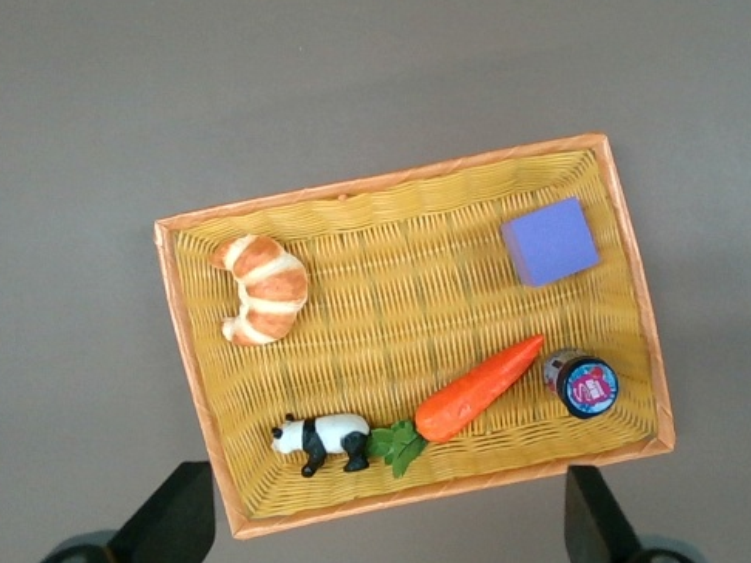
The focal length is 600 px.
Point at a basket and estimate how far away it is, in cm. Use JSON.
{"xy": [416, 294], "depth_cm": 57.3}
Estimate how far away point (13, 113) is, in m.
0.567
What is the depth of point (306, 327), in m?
0.571
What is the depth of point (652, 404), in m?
0.521
